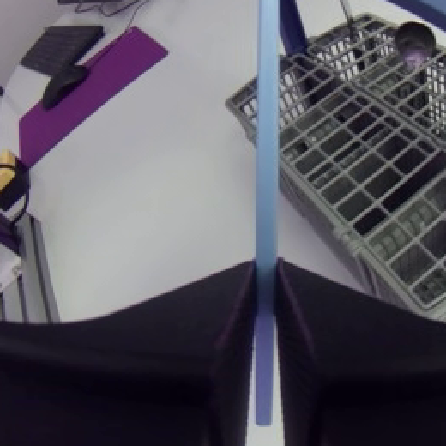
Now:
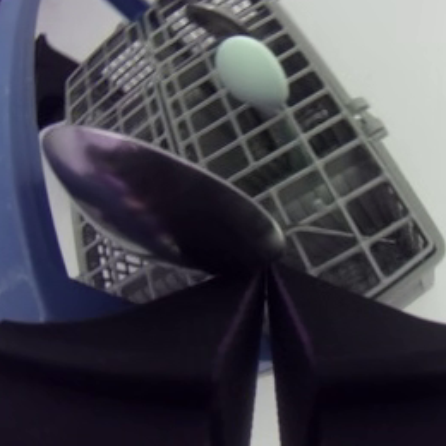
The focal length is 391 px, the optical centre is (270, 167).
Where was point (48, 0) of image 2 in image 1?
out of view
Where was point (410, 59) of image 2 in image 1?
out of view
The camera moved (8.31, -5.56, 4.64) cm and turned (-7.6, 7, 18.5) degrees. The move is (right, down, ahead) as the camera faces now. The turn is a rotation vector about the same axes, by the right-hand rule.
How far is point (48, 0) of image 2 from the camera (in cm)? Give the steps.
In image 1: out of view, so can't triangulate
Estimated depth ≈ 69.4 cm
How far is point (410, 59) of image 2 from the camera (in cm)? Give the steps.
In image 1: out of view, so can't triangulate
Estimated depth ≈ 28.0 cm
